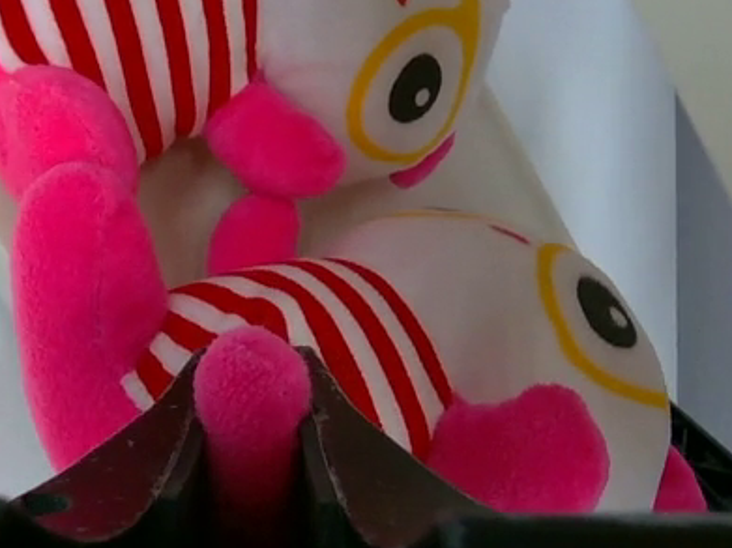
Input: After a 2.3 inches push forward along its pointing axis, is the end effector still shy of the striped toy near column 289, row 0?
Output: yes
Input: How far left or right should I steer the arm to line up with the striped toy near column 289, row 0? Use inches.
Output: right by 0.3 inches
